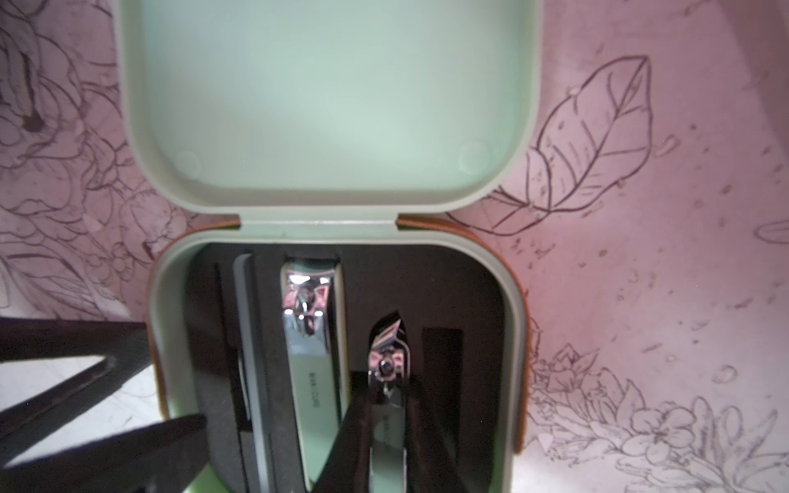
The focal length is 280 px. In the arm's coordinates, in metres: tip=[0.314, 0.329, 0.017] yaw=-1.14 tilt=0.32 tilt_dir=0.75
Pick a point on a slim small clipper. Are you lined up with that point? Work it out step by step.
Slim small clipper: pixel (386, 367)
Going straight down, the gripper lands at: (390, 398)
Gap right in the picture ≈ -0.001 m
Gap up in the picture ≈ 0.018 m
Picture right, in the arm's axes = (cos(yaw), sin(yaw)) = (cos(-1.14), sin(-1.14)) = (0.418, -0.909)
Picture up, in the arm's axes = (-sin(yaw), cos(yaw)) = (0.909, 0.418)
Move = gap right * picture right + gap up * picture up = -0.001 * (0.418, -0.909) + 0.018 * (0.909, 0.418) = (0.016, 0.008) m
Target = tip + move = (0.314, 0.329) + (0.016, 0.008) = (0.330, 0.337) m
Length of the move = sqrt(0.016^2 + 0.008^2) = 0.018 m
Lined up (within 0.02 m)? 0.018 < 0.02, so yes
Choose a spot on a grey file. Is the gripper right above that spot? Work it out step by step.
Grey file: pixel (248, 340)
Going straight down, the gripper lands at: (390, 398)
Gap right in the picture ≈ -0.043 m
Gap up in the picture ≈ 0.024 m
Picture right, in the arm's axes = (cos(yaw), sin(yaw)) = (cos(-1.14), sin(-1.14)) = (0.418, -0.909)
Picture up, in the arm's axes = (-sin(yaw), cos(yaw)) = (0.909, 0.418)
Move = gap right * picture right + gap up * picture up = -0.043 * (0.418, -0.909) + 0.024 * (0.909, 0.418) = (0.004, 0.049) m
Target = tip + move = (0.314, 0.329) + (0.004, 0.049) = (0.318, 0.378) m
Length of the move = sqrt(0.004^2 + 0.049^2) = 0.049 m
Lined up (within 0.02 m)? 0.049 >= 0.02, so no
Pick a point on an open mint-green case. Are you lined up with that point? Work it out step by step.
Open mint-green case: pixel (514, 341)
Going straight down, the gripper lands at: (390, 398)
Gap right in the picture ≈ 0.035 m
Gap up in the picture ≈ 0.028 m
Picture right, in the arm's axes = (cos(yaw), sin(yaw)) = (cos(-1.14), sin(-1.14)) = (0.418, -0.909)
Picture up, in the arm's axes = (-sin(yaw), cos(yaw)) = (0.909, 0.418)
Move = gap right * picture right + gap up * picture up = 0.035 * (0.418, -0.909) + 0.028 * (0.909, 0.418) = (0.040, -0.020) m
Target = tip + move = (0.314, 0.329) + (0.040, -0.020) = (0.354, 0.309) m
Length of the move = sqrt(0.040^2 + (-0.020)^2) = 0.045 m
Lined up (within 0.02 m)? 0.045 >= 0.02, so no
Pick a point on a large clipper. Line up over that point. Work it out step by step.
Large clipper: pixel (311, 362)
Going straight down, the gripper lands at: (390, 398)
Gap right in the picture ≈ -0.023 m
Gap up in the picture ≈ 0.018 m
Picture right, in the arm's axes = (cos(yaw), sin(yaw)) = (cos(-1.14), sin(-1.14)) = (0.418, -0.909)
Picture up, in the arm's axes = (-sin(yaw), cos(yaw)) = (0.909, 0.418)
Move = gap right * picture right + gap up * picture up = -0.023 * (0.418, -0.909) + 0.018 * (0.909, 0.418) = (0.007, 0.028) m
Target = tip + move = (0.314, 0.329) + (0.007, 0.028) = (0.321, 0.357) m
Length of the move = sqrt(0.007^2 + 0.028^2) = 0.029 m
Already lined up (within 0.02 m)? 0.029 >= 0.02, so no
